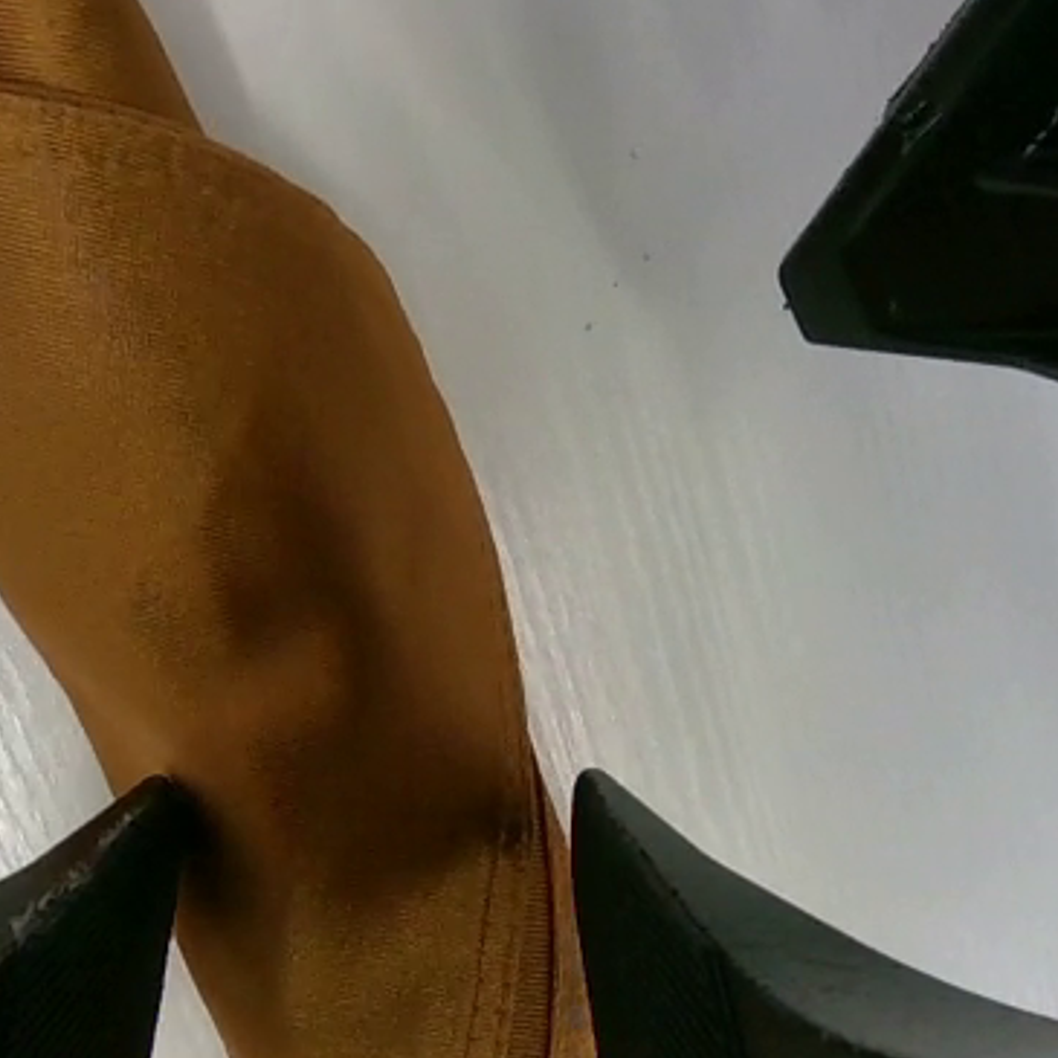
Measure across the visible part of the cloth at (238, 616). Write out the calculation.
Actual span ≈ 5.9 cm
Opposite edges: (75, 700), (478, 495)
Apparent span = √((478 - 75)² + (700 - 495)²) = 452 px
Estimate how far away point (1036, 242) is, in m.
0.105
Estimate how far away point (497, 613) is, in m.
0.154
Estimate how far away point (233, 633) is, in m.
0.133
